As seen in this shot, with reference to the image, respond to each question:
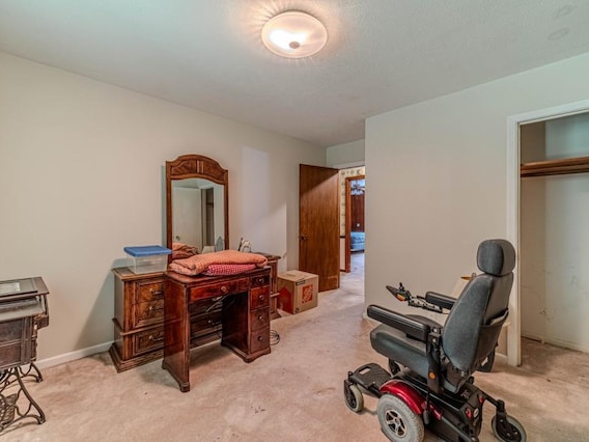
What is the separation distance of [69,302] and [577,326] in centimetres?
470

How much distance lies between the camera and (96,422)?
1.69 metres

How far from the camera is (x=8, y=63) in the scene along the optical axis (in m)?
2.12

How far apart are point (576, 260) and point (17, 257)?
4927mm

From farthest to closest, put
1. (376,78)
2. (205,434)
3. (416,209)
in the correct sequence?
1. (416,209)
2. (376,78)
3. (205,434)

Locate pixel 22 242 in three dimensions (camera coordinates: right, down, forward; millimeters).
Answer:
(-2163, 168, 2186)

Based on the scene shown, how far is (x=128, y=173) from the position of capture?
106 inches

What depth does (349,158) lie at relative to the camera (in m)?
4.60

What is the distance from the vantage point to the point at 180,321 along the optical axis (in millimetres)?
2062

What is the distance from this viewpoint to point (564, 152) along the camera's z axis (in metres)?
2.69

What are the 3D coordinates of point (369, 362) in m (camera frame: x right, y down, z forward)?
(0.66, 1.24, 2.40)

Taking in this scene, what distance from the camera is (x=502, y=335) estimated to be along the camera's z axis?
2.45 metres

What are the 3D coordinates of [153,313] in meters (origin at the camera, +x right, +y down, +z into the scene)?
(-1.24, 0.82, 2.43)

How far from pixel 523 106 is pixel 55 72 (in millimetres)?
3960

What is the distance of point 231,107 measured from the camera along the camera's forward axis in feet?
10.1

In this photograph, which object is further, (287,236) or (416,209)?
(287,236)

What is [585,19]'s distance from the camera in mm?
1694

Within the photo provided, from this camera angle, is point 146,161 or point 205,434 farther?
point 146,161

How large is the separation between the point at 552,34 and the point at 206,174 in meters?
3.13

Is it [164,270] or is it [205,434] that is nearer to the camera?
[205,434]

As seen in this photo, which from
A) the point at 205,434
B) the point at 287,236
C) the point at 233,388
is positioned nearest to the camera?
the point at 205,434

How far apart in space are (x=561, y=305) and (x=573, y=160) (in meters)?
1.43

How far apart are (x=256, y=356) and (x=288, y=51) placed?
245 cm
